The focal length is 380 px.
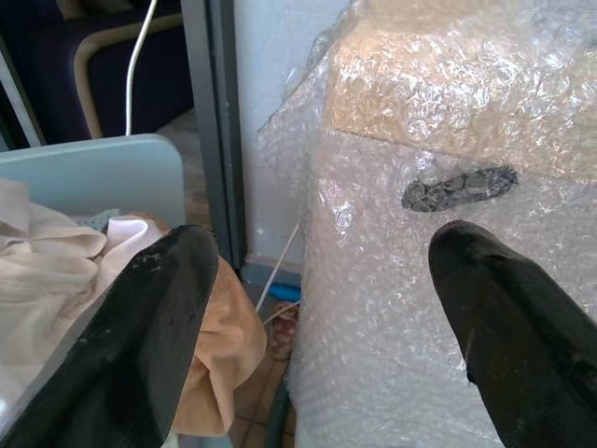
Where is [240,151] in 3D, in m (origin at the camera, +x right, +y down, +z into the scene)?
(-0.149, -0.165, 0.900)

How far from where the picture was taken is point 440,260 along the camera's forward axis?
3.86 inches

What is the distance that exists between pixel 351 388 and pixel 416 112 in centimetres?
21.6

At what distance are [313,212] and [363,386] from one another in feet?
0.464

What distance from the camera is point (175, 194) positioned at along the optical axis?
20.19 inches

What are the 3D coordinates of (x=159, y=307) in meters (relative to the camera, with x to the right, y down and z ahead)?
(-0.025, 0.015, 0.065)

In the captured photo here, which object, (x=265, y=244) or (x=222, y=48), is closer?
(x=222, y=48)

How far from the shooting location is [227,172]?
2.963 feet

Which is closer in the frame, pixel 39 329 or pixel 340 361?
pixel 39 329

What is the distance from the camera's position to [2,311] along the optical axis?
0.728 ft

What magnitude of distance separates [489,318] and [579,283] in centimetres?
15.8

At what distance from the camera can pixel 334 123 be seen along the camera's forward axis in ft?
0.684

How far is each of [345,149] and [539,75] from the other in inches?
3.69

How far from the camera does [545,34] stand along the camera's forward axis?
17.0 centimetres

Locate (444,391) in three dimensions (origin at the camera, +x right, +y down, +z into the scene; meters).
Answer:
(0.094, 0.113, 0.252)

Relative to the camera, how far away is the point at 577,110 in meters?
0.162

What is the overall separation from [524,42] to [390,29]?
5.8 cm

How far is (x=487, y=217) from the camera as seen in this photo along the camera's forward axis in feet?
0.638

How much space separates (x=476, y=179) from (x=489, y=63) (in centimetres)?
5.3

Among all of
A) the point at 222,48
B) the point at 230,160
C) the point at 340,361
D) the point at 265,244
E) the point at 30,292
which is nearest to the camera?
the point at 30,292

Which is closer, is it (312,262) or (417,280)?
(417,280)

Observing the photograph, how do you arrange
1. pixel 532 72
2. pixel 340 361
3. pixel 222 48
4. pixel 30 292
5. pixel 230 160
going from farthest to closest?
pixel 230 160 → pixel 222 48 → pixel 340 361 → pixel 30 292 → pixel 532 72

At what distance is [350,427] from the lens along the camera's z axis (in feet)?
1.056
